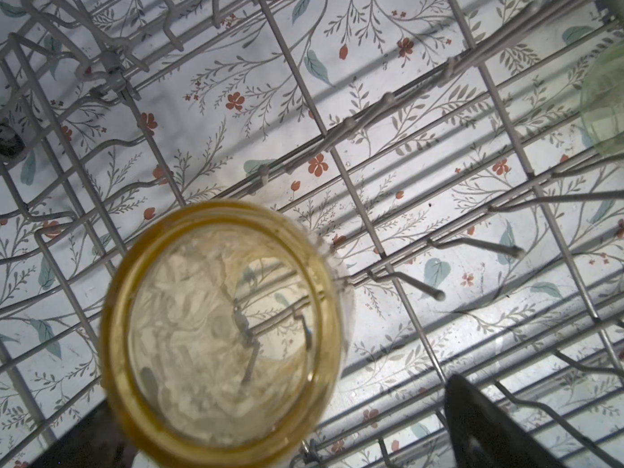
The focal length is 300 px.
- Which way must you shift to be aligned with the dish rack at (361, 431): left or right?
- Right
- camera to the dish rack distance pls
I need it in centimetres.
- About 25.0 cm
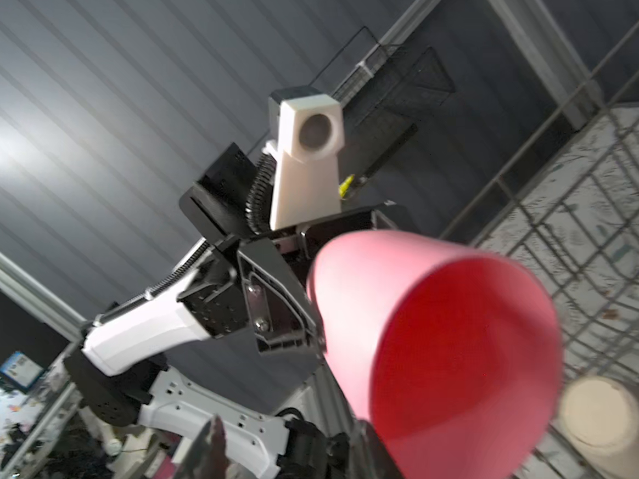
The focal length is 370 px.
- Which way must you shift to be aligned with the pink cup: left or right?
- Right
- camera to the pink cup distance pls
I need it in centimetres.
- About 13.2 cm
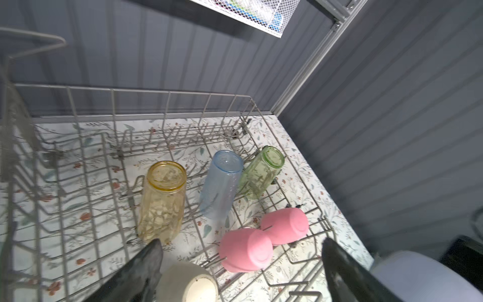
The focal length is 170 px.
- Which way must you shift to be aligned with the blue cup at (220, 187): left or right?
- Left
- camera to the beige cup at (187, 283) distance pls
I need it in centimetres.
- About 22.9 cm
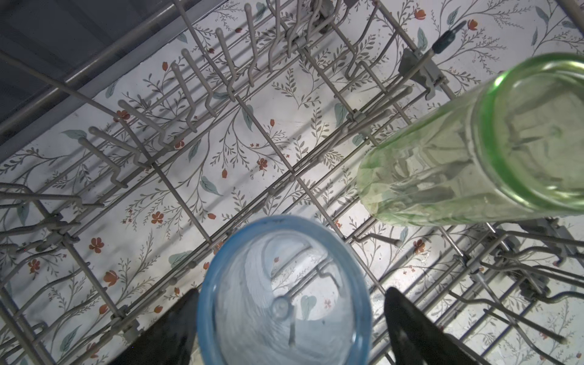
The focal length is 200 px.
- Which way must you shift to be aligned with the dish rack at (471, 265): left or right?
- Right
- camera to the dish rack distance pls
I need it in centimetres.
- About 22.0 cm
